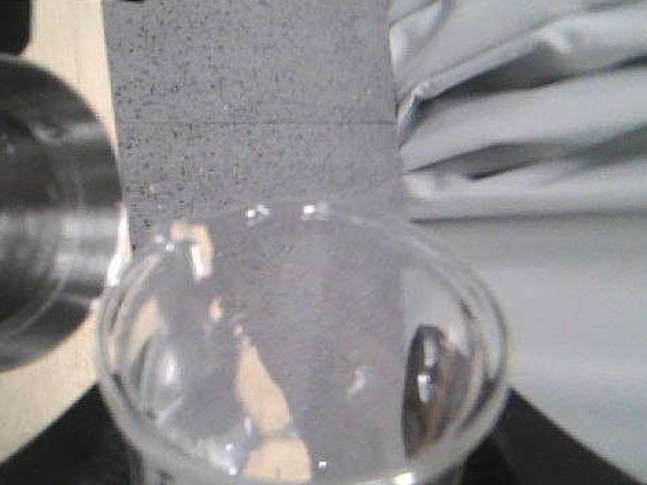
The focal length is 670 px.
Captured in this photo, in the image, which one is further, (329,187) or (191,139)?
(329,187)

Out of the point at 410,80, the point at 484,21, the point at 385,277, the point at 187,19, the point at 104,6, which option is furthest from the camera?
the point at 410,80

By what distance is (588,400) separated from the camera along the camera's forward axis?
0.529 metres

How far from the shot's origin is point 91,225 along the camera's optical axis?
11.7cm

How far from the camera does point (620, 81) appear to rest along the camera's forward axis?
18.57 inches

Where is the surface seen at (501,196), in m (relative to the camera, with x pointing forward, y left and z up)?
(0.526, -0.137, 0.036)

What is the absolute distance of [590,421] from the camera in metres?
0.533

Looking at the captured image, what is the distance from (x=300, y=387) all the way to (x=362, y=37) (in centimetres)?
43.6

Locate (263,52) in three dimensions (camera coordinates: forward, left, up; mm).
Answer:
(409, 37, 118)

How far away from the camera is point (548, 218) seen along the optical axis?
55.6cm

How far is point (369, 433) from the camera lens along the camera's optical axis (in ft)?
0.409

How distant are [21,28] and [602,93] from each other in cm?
43.6

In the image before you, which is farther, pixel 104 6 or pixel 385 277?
pixel 104 6

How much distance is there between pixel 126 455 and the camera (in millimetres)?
78

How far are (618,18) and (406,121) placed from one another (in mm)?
179

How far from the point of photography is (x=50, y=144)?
0.368 feet

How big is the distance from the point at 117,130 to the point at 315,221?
176 mm

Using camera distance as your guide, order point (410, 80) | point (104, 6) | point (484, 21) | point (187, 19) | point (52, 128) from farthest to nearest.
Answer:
point (410, 80) > point (484, 21) > point (187, 19) > point (104, 6) > point (52, 128)

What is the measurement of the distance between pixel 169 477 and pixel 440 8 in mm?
526

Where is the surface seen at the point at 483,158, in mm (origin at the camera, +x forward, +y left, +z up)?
(543, -128, 68)

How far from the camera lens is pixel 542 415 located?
0.088 metres

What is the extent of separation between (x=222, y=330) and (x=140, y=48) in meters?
0.234

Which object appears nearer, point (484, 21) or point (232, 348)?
point (232, 348)
